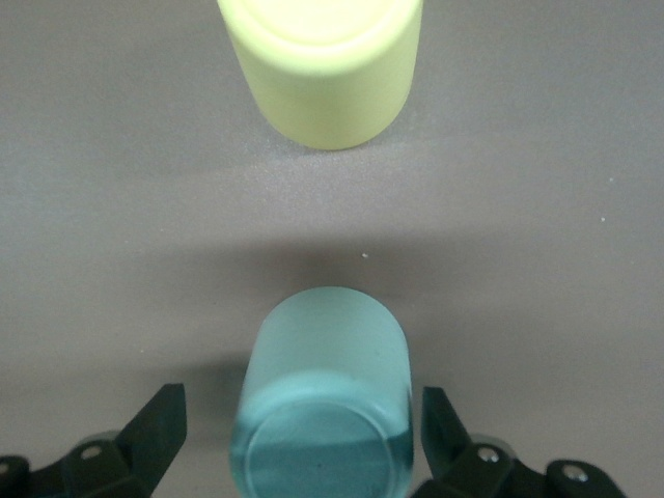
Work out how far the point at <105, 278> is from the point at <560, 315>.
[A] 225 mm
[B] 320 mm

[A] 225 mm

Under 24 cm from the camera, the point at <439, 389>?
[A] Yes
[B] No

[A] Yes

